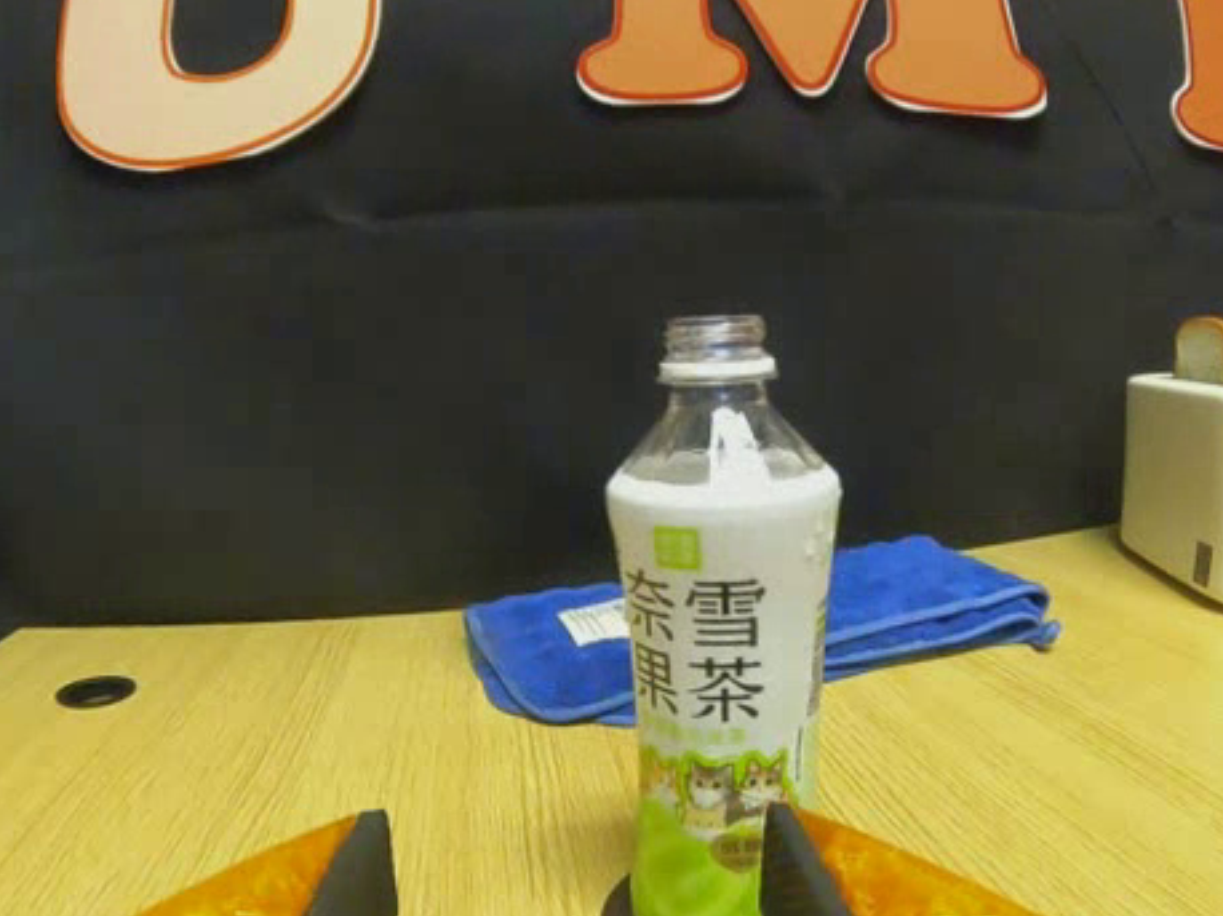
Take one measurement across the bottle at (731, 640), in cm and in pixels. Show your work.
Real size ≈ 5.0 cm
Edges: (631, 640), (823, 640)
Size in pixels = 823 - 631 = 192 px
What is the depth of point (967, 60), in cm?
55.3
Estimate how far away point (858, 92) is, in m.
0.56
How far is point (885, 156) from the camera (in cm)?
57.8
